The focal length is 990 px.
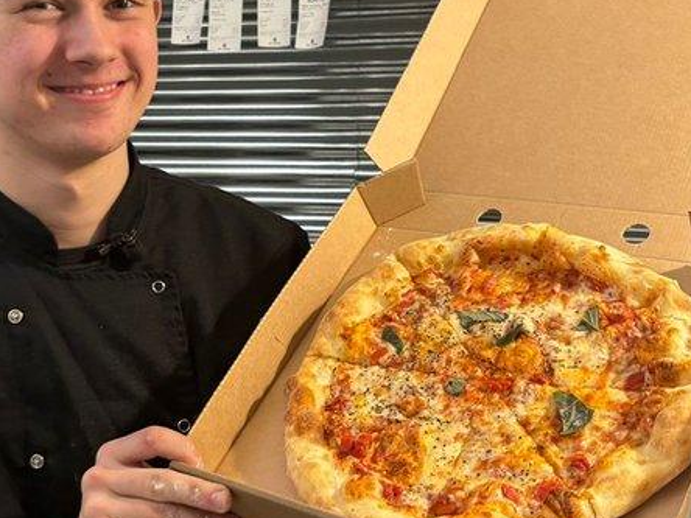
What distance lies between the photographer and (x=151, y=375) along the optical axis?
4.38 feet

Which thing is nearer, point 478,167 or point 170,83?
point 478,167

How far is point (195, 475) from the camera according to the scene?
931 millimetres

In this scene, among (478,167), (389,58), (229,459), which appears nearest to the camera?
(229,459)

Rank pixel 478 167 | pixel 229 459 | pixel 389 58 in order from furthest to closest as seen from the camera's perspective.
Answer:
pixel 389 58 → pixel 478 167 → pixel 229 459

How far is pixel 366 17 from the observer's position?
2.74 meters

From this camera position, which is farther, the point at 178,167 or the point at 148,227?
the point at 178,167

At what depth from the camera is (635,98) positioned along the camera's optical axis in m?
1.35

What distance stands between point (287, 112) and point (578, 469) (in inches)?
73.4

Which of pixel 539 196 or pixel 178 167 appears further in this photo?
pixel 178 167

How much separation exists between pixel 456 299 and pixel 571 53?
38 cm

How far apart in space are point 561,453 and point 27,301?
0.70m

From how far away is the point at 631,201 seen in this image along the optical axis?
131 cm

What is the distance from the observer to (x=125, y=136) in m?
1.27

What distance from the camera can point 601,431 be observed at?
1.17 m

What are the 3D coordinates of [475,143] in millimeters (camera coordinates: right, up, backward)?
(177, 159, -1384)

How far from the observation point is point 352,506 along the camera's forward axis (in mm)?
1092

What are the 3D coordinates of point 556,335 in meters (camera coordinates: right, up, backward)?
(0.26, -0.10, -1.28)

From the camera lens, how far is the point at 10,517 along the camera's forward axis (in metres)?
1.24

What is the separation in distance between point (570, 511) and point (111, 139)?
690 millimetres

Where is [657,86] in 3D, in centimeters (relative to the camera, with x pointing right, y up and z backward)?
(41, 23, -135)

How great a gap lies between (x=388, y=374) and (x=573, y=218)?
317 millimetres

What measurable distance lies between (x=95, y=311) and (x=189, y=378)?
0.16 m
